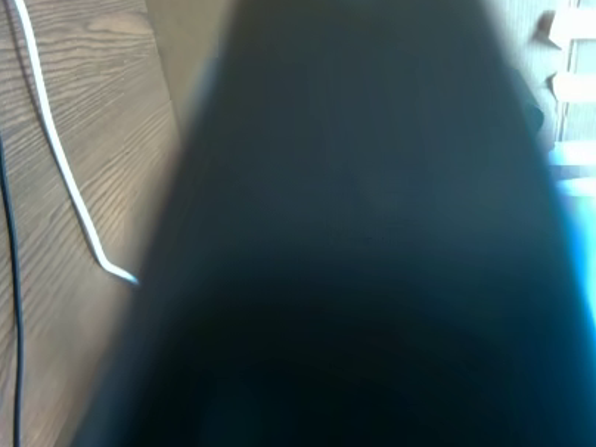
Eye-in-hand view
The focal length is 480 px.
Of pixel (31, 273) and pixel (155, 2), the camera is closer to pixel (31, 273).
Of pixel (75, 384) and pixel (593, 109), the camera is closer to pixel (75, 384).
Of pixel (19, 163) and pixel (587, 42), the camera is closer to pixel (19, 163).
Measured from the camera, pixel (0, 46) is 45.3cm away.
